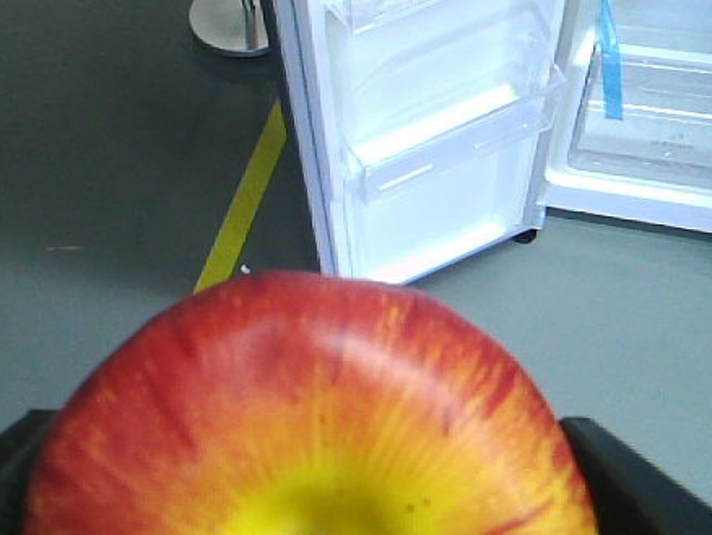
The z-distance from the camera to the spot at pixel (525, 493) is 0.1 meters.
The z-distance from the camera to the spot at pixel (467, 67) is 1.0 meters.
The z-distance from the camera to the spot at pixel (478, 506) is 0.1 meters.
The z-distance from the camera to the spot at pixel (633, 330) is 1.3 meters.
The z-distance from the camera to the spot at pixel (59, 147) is 1.6 meters.
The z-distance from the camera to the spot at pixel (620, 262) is 1.4 meters.
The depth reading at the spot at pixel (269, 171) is 1.5 meters.
